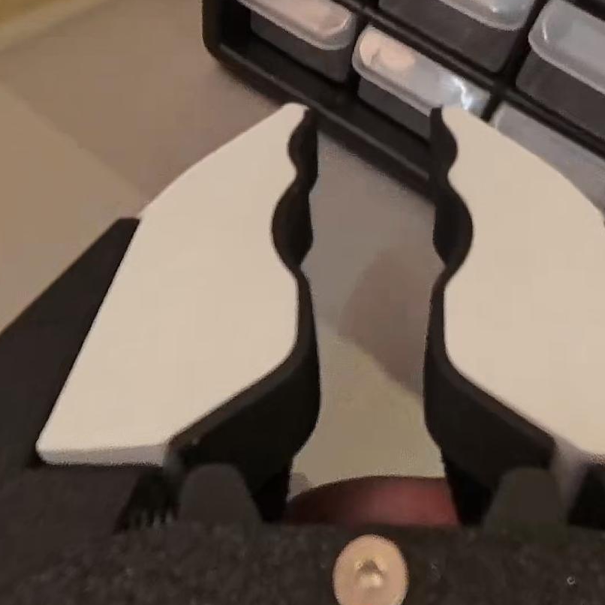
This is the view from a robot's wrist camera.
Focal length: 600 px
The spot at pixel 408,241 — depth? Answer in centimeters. 24.2 centimeters
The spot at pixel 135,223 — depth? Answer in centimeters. 9.6 centimeters
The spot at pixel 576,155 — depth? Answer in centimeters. 19.5 centimeters
